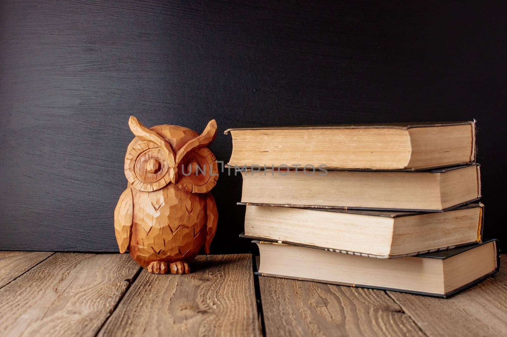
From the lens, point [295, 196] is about 59.6 centimeters away.
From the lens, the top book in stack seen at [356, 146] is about 55.7 centimeters away.
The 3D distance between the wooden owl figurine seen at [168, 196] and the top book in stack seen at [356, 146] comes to 19.2 centimeters.
